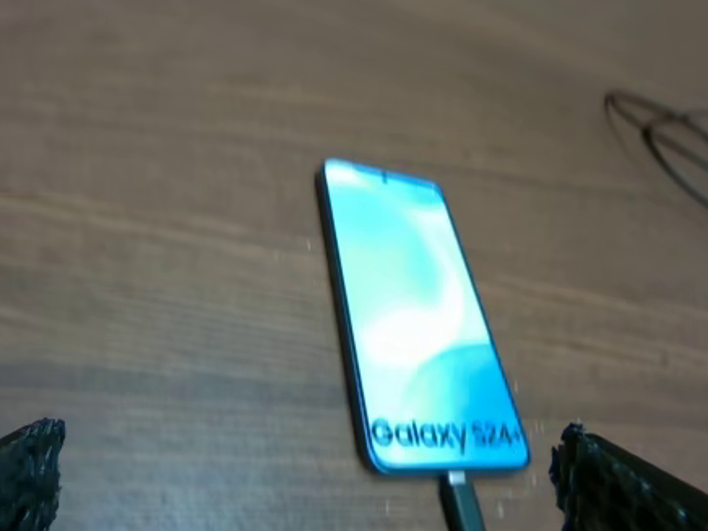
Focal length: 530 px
Please tell me the depth of the spot at 625,325 as seen from the camera. Roughly is fine. Don't use digits.
Three hundred twenty-three millimetres.

Find out if the spot at 411,424 is farther than 80 millimetres from the camera
Return a boolean.
True

Estimate how far from the lens the spot at 143,487 is. Roughly is fine. Don't use digits.
One hundred fifty-five millimetres.

depth of the spot at 494,47
Roughly is fine. Don't use digits.
Five hundred two millimetres.

